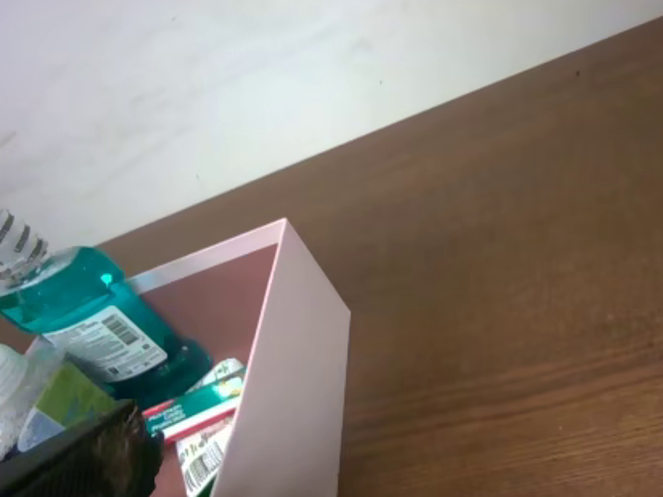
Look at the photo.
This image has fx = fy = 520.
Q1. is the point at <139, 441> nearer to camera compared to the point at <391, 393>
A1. Yes

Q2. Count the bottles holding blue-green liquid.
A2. one

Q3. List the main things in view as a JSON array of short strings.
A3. ["pale pink open box", "bottle of teal liquid", "clear container with a white cap", "small green, white and red carton", "dark gripper part", "brown wood-grain surface", "white wall"]

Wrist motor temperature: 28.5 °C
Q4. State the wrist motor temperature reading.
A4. 28.5 °C

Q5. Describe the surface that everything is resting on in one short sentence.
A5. Everything is resting on a brown wood-grain surface beside a whitish wall.

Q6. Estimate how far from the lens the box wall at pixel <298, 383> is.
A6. ~28.1 centimeters

